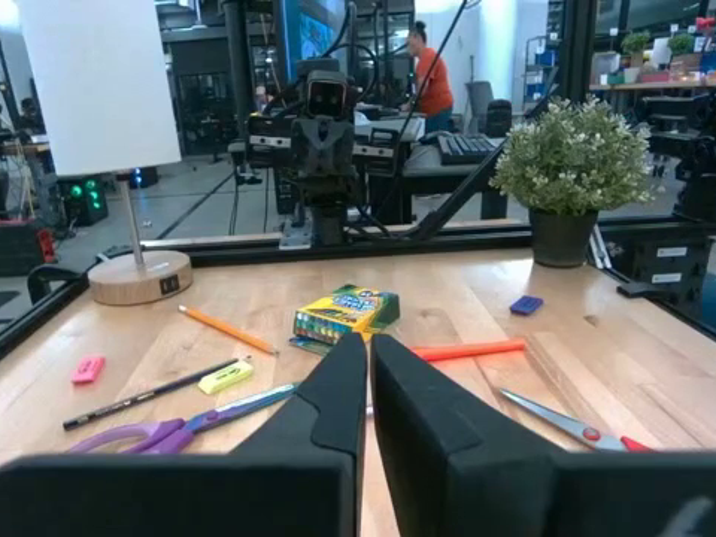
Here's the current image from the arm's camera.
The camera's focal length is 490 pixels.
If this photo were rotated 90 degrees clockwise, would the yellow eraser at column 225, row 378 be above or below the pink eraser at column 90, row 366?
below

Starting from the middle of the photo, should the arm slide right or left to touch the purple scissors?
left

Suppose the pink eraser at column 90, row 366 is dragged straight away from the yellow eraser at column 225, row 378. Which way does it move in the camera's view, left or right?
left

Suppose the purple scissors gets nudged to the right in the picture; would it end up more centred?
yes

